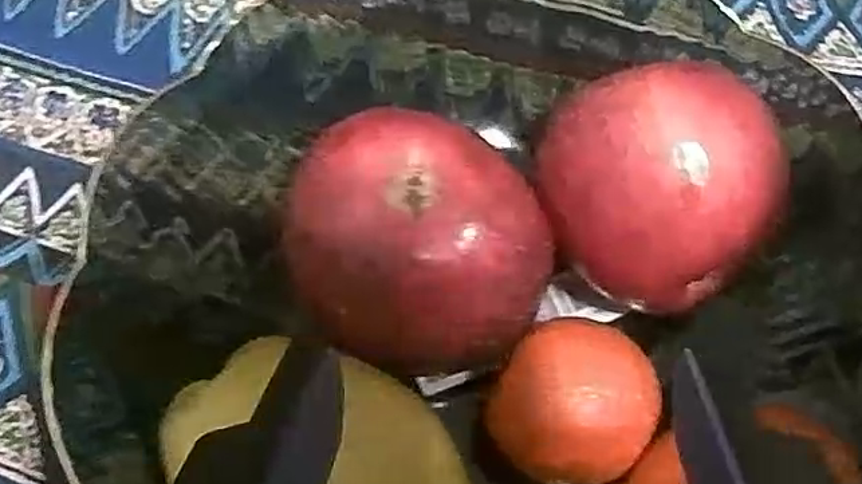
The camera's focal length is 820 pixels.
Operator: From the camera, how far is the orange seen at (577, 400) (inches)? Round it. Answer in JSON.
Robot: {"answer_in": 7}
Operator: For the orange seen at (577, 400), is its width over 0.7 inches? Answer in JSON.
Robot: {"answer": true}
